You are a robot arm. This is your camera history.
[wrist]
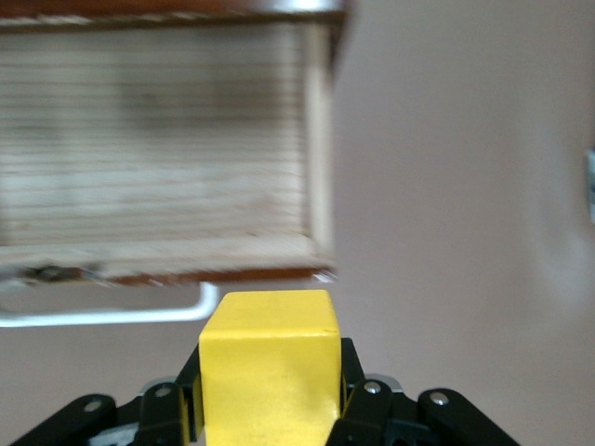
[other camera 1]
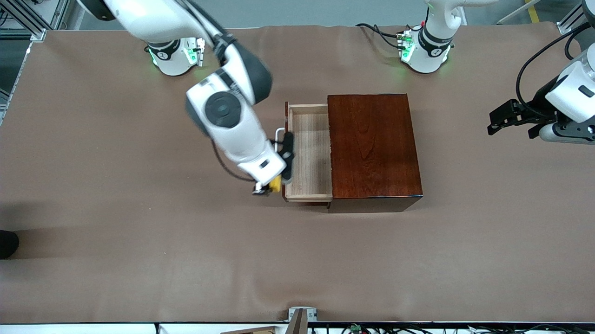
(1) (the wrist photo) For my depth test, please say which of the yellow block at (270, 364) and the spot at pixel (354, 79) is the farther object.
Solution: The spot at pixel (354, 79).
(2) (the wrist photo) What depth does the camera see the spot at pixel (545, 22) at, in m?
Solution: 0.397 meters.
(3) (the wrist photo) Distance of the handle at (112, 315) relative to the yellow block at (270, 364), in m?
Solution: 0.176 meters.
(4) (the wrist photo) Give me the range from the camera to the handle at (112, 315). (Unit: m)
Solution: 0.253 meters.
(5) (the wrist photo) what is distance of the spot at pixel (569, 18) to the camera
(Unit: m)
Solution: 0.398 meters.
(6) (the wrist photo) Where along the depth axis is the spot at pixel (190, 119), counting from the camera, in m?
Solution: 0.275 meters.
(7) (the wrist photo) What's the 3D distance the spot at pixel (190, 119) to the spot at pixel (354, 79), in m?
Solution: 0.202 meters.
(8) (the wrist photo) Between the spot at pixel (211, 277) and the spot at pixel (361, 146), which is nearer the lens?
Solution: The spot at pixel (211, 277).
